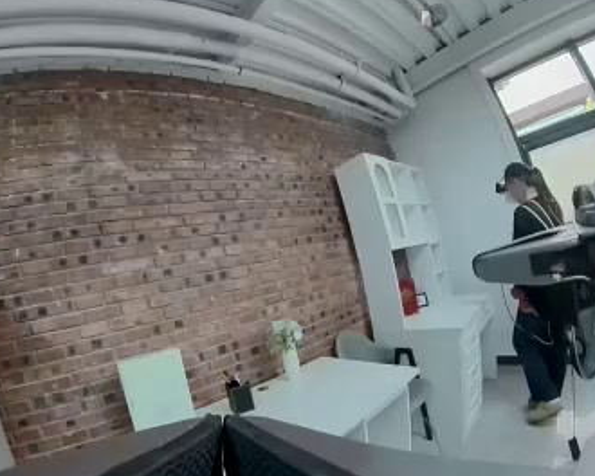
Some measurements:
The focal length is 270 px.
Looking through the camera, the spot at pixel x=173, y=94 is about 1.33 metres away.
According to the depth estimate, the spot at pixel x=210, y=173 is 1.34 metres from the camera.
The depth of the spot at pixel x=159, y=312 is 1.00 metres.
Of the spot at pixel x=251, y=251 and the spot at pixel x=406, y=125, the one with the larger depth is the spot at pixel x=406, y=125.
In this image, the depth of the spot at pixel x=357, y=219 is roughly 1.85 metres.
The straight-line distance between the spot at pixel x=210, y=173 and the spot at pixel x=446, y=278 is 2.16 metres.
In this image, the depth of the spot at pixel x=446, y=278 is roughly 2.41 metres.
